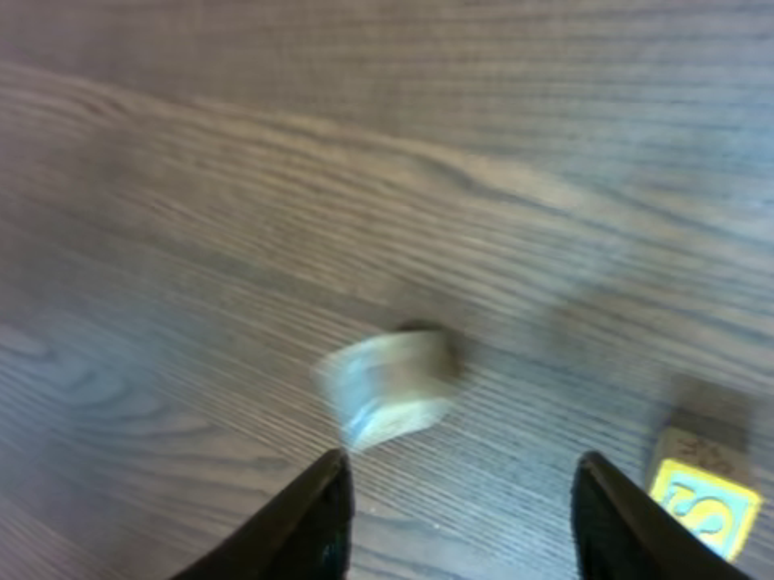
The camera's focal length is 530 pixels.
- Measure the sideways offset of the yellow-faced wooden cube at pixel (702, 488) from the jaws.
A: right 3.0 in
B: left 3.0 in
- A: right 3.0 in
- How far must the end effector move forward until its tips are level with the yellow-faced wooden cube at pixel (702, 488)?
A: 1.9 in
B: 1.1 in
C: 0.6 in
- A: 1.9 in
